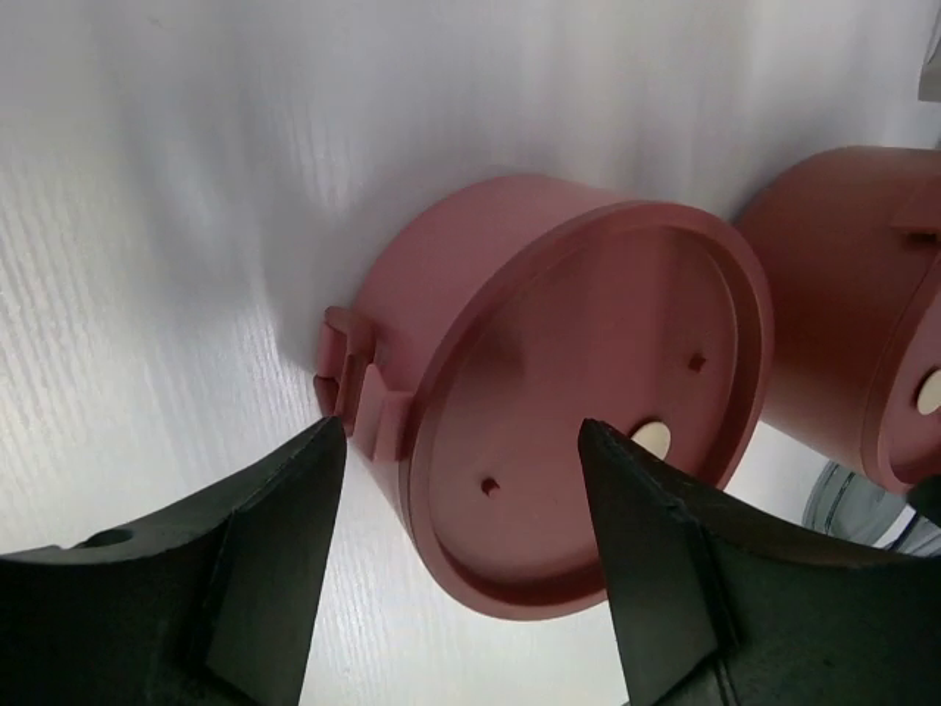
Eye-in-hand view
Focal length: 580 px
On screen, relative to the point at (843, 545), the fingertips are higher.
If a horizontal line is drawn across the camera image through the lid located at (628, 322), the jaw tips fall below it.
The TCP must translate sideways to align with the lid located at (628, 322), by 0.051m to the right.
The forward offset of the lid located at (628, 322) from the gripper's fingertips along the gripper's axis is 0.044m.
